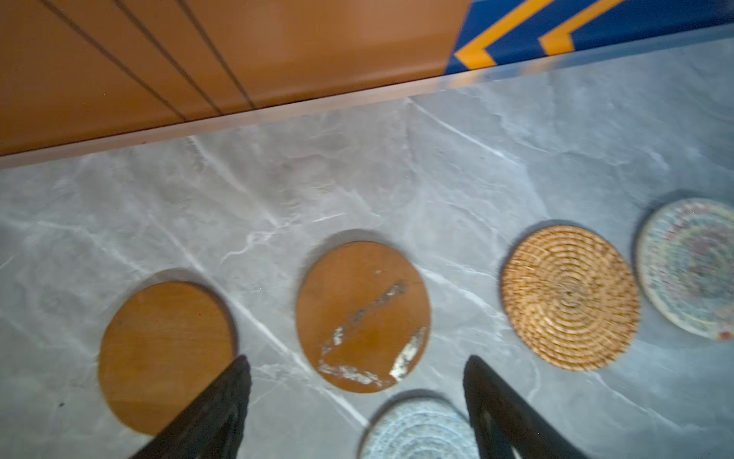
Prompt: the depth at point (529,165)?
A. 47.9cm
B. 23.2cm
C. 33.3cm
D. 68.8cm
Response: B

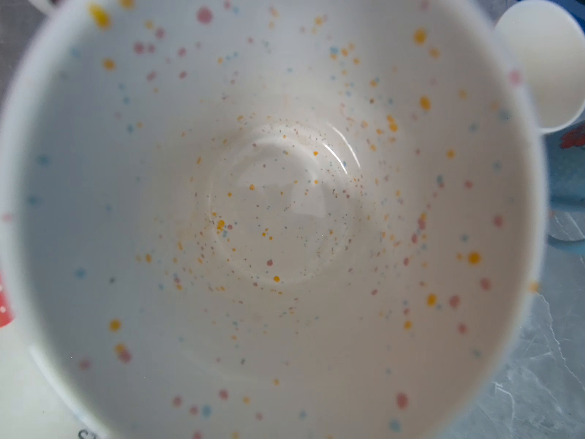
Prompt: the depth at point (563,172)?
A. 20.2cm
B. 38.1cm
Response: A

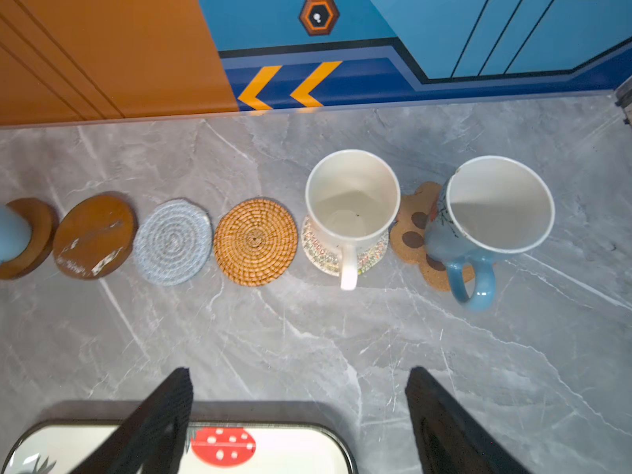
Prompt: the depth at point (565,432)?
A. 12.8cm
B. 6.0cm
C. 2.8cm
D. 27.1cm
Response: D

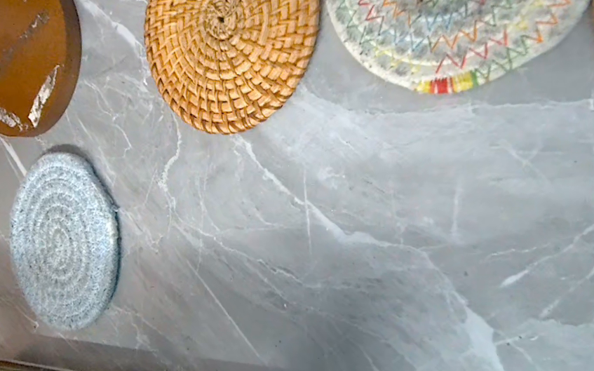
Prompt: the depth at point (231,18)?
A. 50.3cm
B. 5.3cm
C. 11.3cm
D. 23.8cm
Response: D

